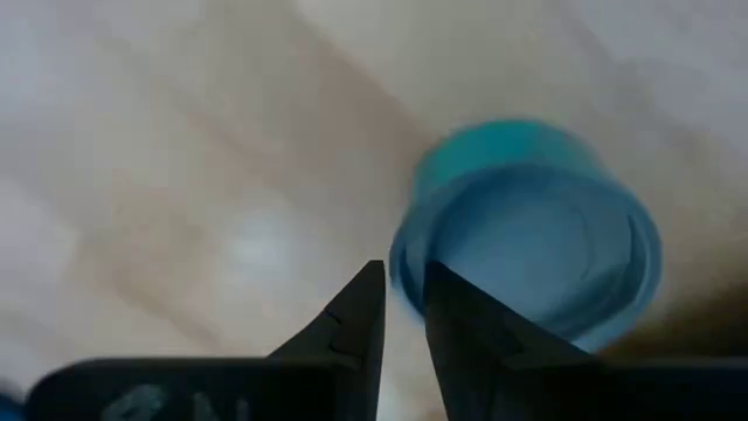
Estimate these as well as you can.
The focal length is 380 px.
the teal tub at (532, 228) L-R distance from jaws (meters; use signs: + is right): 0.039
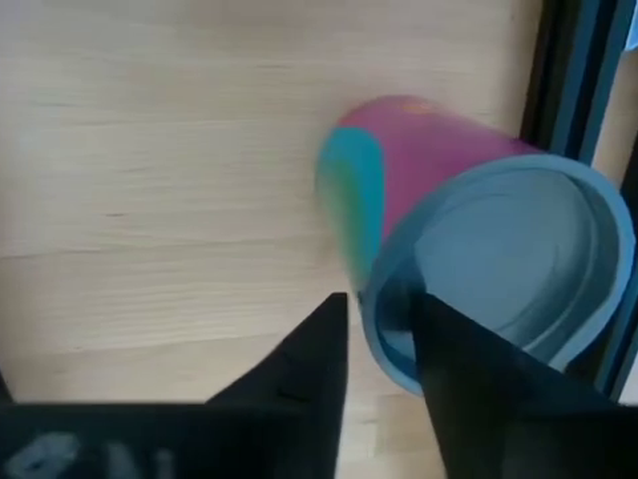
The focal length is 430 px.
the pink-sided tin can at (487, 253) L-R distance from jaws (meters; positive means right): 0.026
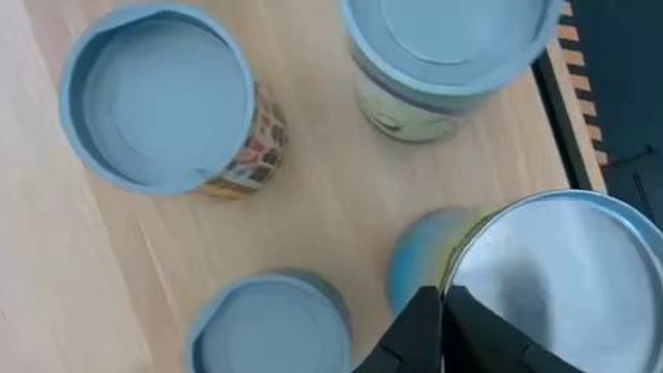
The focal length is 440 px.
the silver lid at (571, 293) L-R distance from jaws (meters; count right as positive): 0.037
